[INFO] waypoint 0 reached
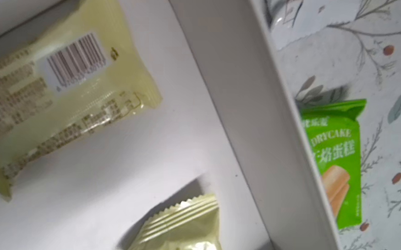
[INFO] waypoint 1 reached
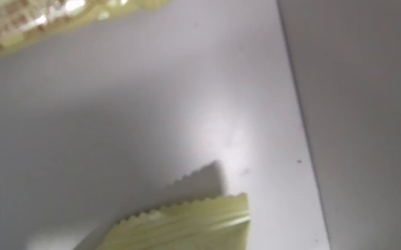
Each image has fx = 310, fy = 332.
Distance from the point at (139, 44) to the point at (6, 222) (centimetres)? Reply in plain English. The segment joining the point at (6, 222) and the point at (139, 44) has a length of 5.5 cm.
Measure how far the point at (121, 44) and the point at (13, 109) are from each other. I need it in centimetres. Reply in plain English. The distance from the point at (121, 44) to the point at (13, 109) is 2.9 cm.
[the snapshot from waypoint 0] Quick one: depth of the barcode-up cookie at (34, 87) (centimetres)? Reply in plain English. The distance between the lens and the barcode-up cookie at (34, 87) is 10.6 cm.
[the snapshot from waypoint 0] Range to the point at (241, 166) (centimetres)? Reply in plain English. Relative to the camera, the point at (241, 166) sits at a depth of 17.1 cm.
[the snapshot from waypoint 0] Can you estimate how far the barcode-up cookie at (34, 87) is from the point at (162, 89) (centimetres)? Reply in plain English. The straight-line distance between the point at (162, 89) and the barcode-up cookie at (34, 87) is 5.9 cm.
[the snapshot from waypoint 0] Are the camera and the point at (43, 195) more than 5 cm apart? Yes
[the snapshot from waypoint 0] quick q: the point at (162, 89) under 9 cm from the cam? No
